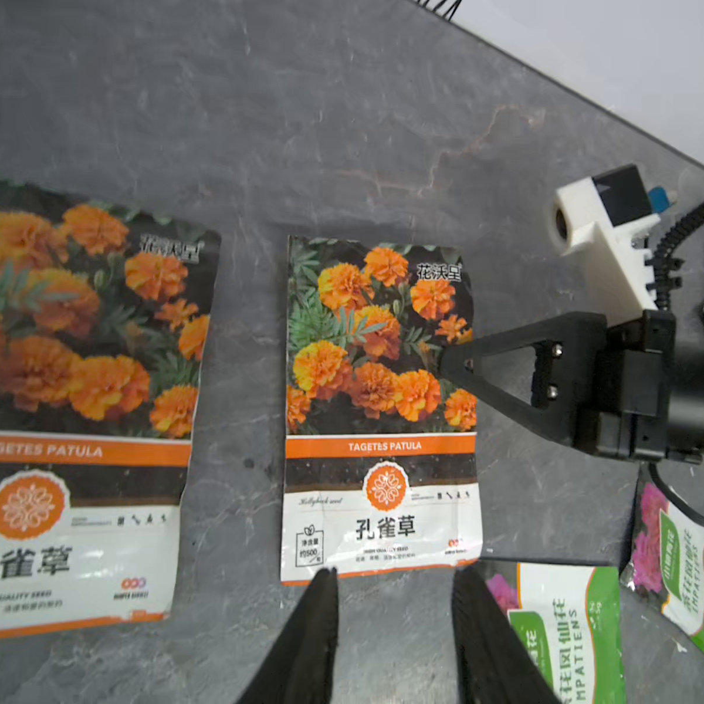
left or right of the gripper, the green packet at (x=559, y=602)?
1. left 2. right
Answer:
2
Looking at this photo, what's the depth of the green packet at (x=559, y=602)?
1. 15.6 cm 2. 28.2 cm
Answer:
2
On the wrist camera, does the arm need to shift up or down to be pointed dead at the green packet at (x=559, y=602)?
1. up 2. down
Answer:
2
